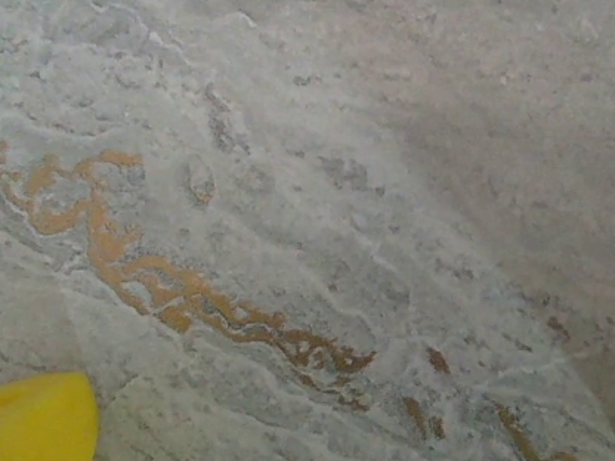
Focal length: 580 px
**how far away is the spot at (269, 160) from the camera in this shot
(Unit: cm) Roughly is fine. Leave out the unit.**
9

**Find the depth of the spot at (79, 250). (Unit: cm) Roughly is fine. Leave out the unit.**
10

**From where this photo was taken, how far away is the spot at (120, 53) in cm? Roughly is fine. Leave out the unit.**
9

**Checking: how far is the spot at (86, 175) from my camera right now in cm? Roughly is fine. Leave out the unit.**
10

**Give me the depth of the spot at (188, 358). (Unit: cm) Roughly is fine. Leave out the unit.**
10

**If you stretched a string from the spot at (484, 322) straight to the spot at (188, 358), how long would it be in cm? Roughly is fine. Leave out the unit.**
5

